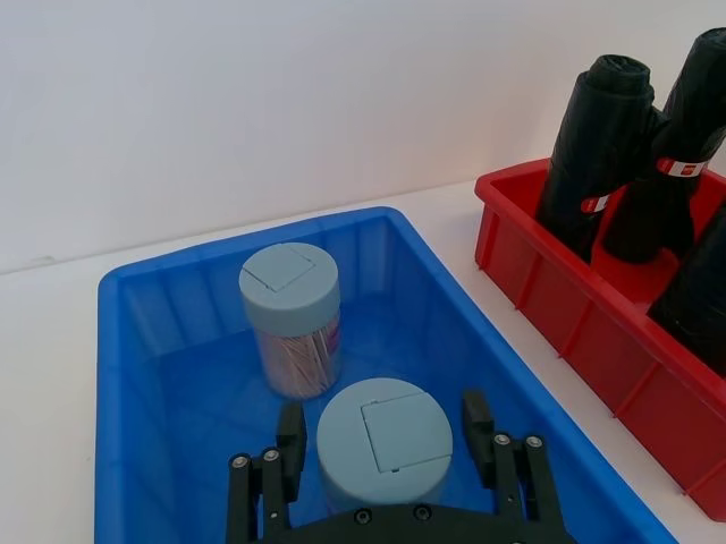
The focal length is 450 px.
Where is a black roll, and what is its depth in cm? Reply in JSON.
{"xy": [598, 152], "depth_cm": 23.6}
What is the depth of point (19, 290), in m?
0.315
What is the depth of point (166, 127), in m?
0.307
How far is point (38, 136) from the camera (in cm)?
28.0
